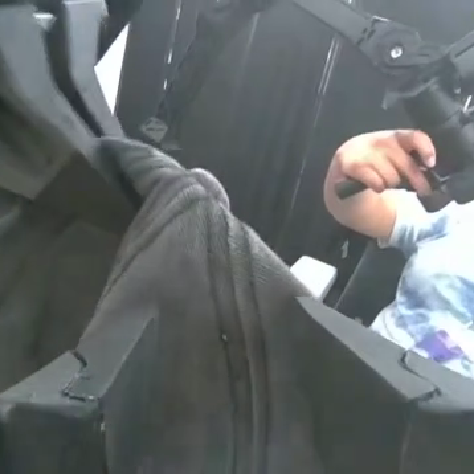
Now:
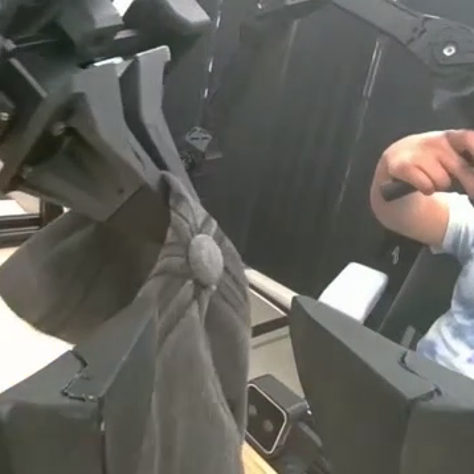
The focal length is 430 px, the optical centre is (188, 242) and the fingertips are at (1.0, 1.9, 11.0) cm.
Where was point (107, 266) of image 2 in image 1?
[39, 256]
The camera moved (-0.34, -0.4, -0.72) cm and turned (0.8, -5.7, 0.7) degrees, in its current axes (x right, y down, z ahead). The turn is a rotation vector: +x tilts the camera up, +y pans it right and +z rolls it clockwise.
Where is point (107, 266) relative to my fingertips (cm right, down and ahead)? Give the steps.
Same point in image 1: (39, 256)
Lens distortion: too large to triangulate
Depth ≈ 17.5 cm
Right of the camera = (x − centre x) × depth ÷ focal length = (107 − 188) × 17.5 ÷ 430 = -3.3 cm
Down from the camera = (y − centre y) × depth ÷ focal length = (266 − 242) × 17.5 ÷ 430 = 1.0 cm
From the fingertips = (right, down, depth) − fingertips = (-3.3, 1.0, 17.5) − (1.0, 1.9, 11.0) = (-4.3, -0.9, 6.5) cm
Between the fingers? no
